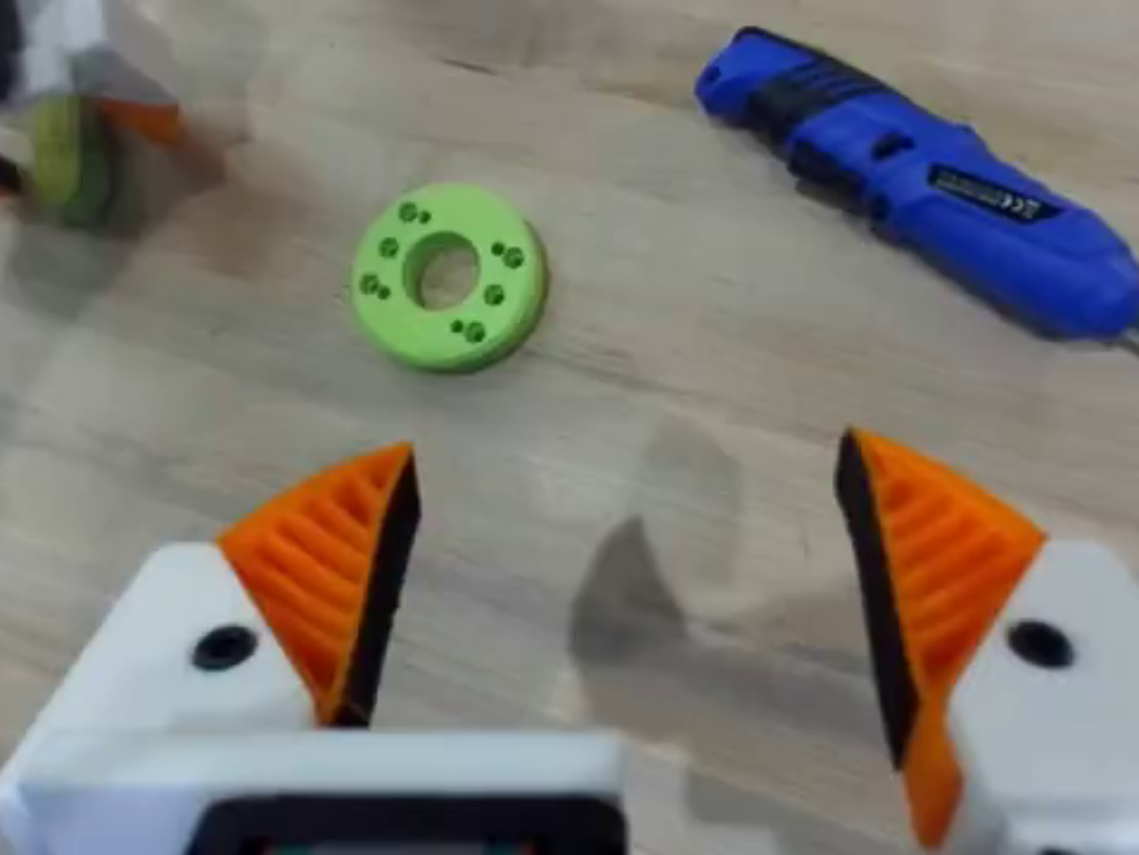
What would you say the width of the green disc seen at column 440, row 217 is?
8.8 centimeters

Could you work out the distance between the screwdriver seen at column 893, row 162 and the green disc seen at column 440, row 217?
20.3 centimeters

What distance separates the green disc seen at column 440, row 217 from the camera?
40.8 centimeters

